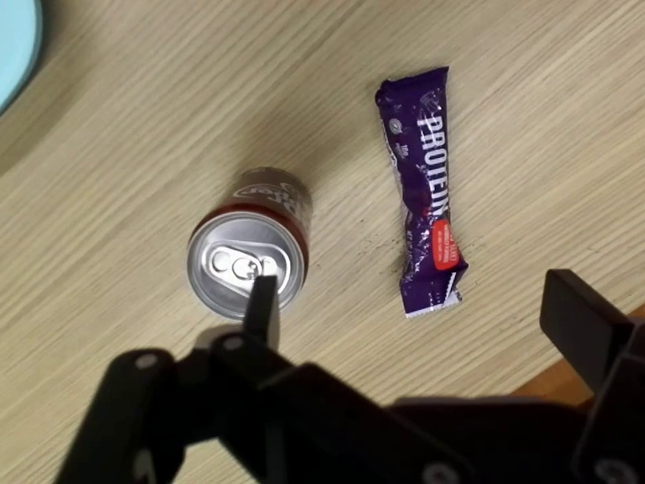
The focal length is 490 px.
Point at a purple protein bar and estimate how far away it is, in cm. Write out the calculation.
Pixel: (422, 182)
Edges: (410, 75), (434, 310)
Apparent size = √((434 − 410)² + (310 − 75)²) = 236 px
Real size ≈ 14.5 cm
Depth = focal length × real size / apparent size = 490 × 14.5 / 236 = 30.1 cm
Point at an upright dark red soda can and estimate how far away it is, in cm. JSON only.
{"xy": [240, 262], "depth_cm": 22.2}
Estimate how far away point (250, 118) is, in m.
0.30
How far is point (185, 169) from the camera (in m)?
0.31
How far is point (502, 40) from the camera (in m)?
0.29
